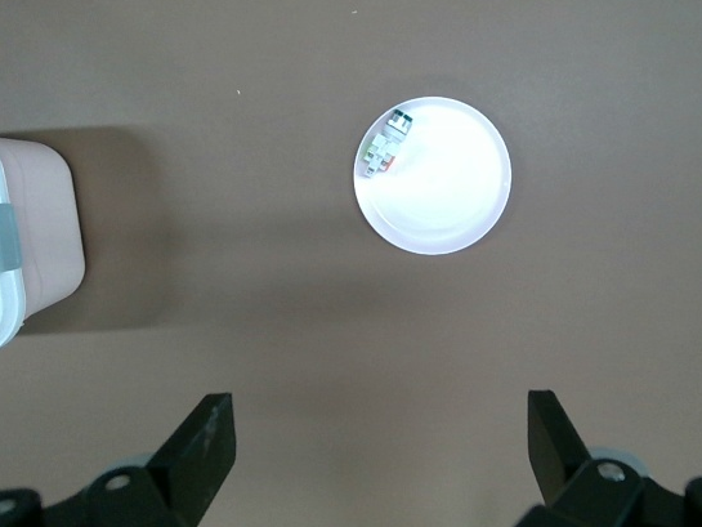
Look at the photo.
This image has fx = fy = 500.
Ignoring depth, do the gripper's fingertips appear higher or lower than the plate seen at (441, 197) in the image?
Lower
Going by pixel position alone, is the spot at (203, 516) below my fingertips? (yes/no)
Yes
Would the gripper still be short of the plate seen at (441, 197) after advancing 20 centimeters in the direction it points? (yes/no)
Yes
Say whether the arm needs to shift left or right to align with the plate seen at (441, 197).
Right
